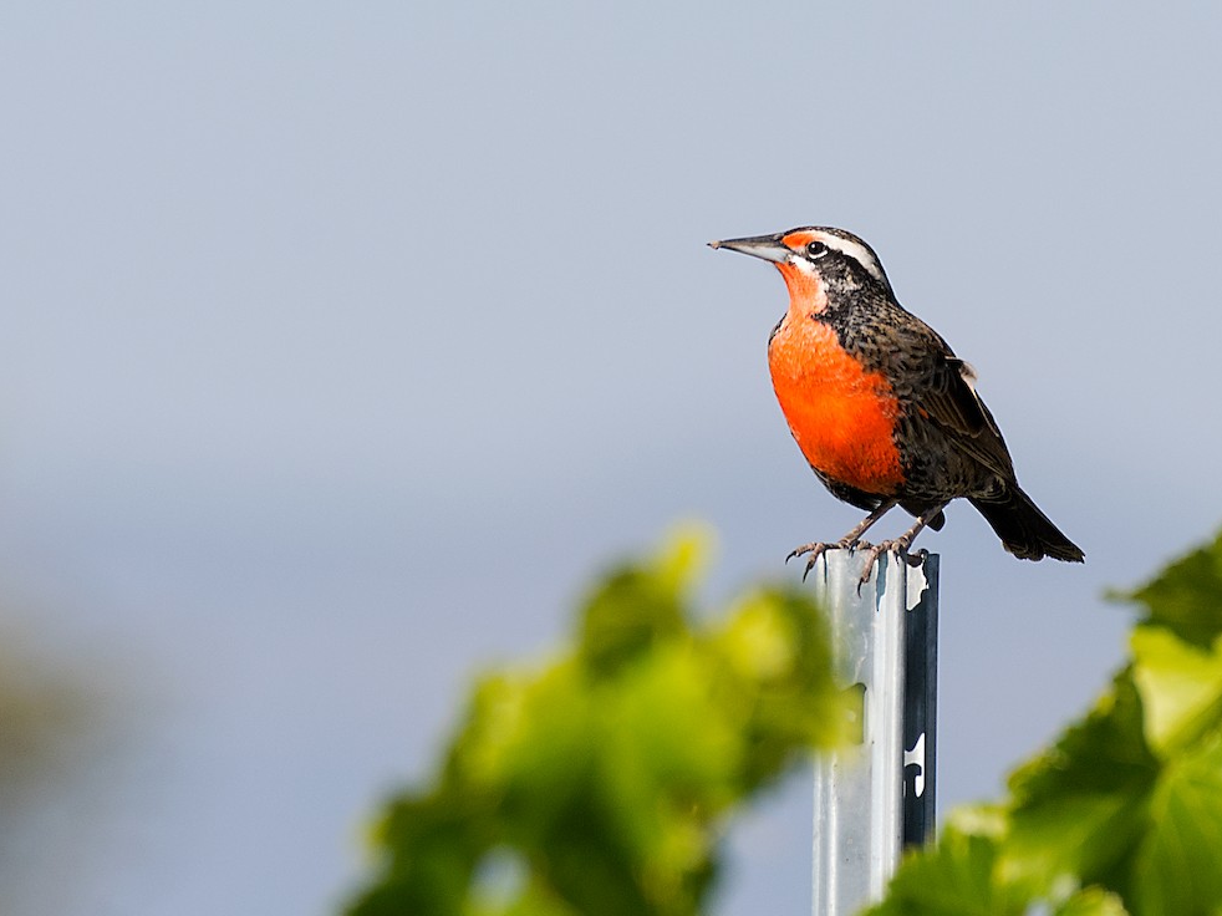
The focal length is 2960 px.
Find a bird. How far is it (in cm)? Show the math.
Pixel: (885, 401)
Endpoints: (765, 237), (1032, 559)
Size in pixels = √((1032 − 765)² + (559 − 237)²) = 418 px
True size ≈ 19.5 cm
Depth = focal length × true size ÷ size in pixels = 2960 × 19.5 ÷ 418 = 138.1 cm
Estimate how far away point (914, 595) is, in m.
0.955
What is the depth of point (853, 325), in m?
1.387
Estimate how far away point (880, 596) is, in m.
0.952
